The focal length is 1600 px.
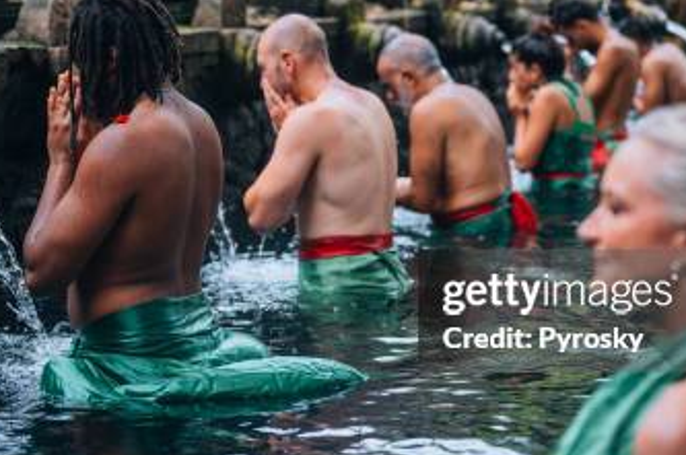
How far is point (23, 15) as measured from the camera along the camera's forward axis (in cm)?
770

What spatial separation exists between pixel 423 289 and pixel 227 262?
150 cm

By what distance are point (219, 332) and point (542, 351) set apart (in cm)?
158

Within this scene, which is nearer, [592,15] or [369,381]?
[369,381]

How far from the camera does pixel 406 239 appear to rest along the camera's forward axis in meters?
9.44

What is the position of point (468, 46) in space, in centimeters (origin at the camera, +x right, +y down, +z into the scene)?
(108, -156, 1377)

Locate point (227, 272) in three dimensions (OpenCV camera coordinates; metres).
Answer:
(-0.62, 0.24, 8.63)

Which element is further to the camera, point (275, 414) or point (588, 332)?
point (588, 332)

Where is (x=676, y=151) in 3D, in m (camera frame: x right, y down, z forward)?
(0.51, -0.12, 2.44)

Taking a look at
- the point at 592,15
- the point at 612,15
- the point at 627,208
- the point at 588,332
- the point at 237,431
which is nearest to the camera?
the point at 627,208

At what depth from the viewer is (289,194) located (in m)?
6.71

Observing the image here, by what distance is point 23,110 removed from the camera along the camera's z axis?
761 centimetres

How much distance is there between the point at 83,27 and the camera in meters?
5.14

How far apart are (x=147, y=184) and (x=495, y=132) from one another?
338 centimetres

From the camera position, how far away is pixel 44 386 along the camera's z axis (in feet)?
18.3

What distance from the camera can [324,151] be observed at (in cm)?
674

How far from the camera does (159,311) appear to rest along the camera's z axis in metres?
5.27

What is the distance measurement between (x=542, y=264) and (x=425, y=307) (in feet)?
4.45

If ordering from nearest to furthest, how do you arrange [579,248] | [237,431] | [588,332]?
[237,431]
[588,332]
[579,248]

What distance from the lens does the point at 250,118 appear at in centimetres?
989

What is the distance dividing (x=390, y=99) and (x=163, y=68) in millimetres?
6971

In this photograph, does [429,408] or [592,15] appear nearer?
[429,408]

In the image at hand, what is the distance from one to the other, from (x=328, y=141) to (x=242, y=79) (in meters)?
2.74
